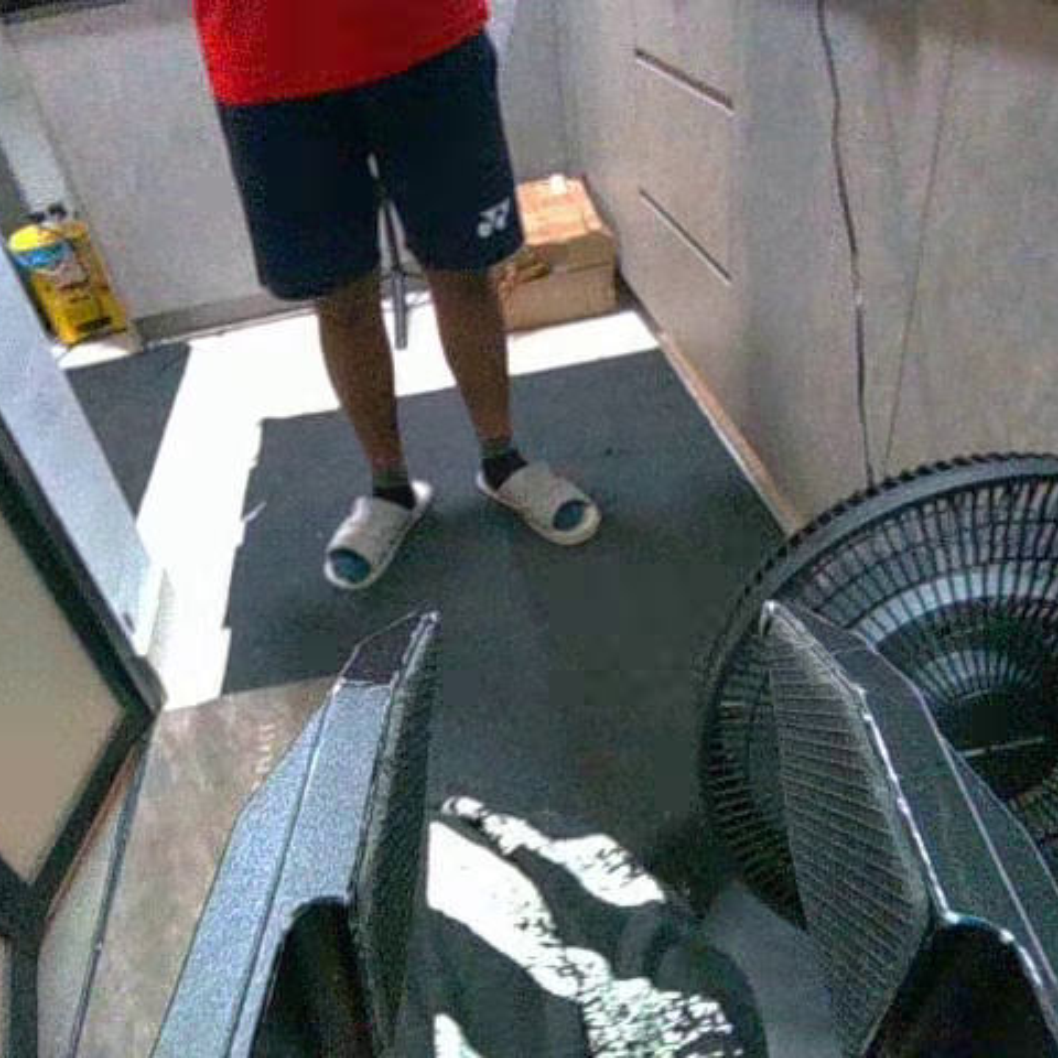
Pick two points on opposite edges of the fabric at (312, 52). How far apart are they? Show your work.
True size ≈ 25.8 cm
Edges: (203, 52), (437, 52)
Size in pixels = 437 − 203 = 234 px
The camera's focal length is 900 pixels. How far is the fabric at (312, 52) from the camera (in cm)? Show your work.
Depth = focal length × true size / size in pixels = 900 × 25.8 / 234 = 99.2 cm
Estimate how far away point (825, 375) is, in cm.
105.4
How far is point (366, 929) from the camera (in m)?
0.071
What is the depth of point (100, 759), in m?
1.060
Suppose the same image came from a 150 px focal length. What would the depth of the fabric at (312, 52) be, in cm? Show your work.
Depth = focal length × true size / size in pixels = 150 × 25.8 / 234 = 16.5 cm
